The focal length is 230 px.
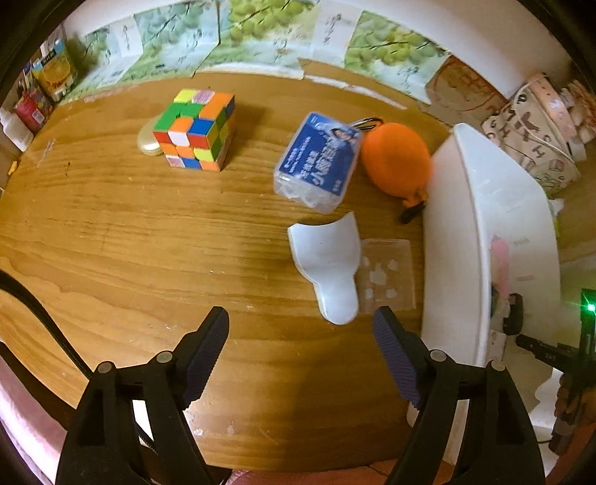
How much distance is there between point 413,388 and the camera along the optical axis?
62mm

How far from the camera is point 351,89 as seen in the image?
260 mm

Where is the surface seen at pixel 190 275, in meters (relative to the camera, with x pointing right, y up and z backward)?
(-0.091, -0.022, -0.177)

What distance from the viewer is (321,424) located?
0.166 metres

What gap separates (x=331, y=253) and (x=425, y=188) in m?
0.134

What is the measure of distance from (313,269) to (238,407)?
0.138m

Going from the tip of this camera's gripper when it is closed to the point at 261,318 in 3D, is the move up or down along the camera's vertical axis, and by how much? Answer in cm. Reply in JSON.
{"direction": "down", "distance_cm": 2.2}

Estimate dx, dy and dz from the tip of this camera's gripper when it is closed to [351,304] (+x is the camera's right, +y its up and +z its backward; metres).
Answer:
(0.043, -0.010, -0.046)

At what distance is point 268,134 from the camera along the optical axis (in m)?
0.219

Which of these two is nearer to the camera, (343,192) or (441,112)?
(343,192)

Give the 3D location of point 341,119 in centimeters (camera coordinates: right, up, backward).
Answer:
(5.1, 15.6, -24.1)

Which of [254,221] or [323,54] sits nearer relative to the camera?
[254,221]

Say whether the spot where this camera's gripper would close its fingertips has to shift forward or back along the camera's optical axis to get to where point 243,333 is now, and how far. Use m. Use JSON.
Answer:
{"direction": "forward", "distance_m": 0.044}

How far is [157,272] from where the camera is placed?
172mm

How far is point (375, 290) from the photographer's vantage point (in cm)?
20.0

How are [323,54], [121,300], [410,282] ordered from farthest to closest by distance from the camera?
[323,54] > [410,282] > [121,300]

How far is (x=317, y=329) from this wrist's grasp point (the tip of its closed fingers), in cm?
6.6

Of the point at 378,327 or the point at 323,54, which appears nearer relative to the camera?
the point at 378,327

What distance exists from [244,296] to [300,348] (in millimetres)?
64

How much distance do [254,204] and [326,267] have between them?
85mm

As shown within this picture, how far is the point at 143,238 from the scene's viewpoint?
0.176 metres

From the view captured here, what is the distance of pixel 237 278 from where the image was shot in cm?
18.4

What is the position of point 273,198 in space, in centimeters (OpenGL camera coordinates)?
(-2.2, 4.6, -20.4)

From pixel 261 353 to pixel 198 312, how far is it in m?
0.062

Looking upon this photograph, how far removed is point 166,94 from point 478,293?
39.6cm

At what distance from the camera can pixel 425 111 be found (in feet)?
0.909

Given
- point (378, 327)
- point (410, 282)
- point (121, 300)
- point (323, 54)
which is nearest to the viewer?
point (378, 327)
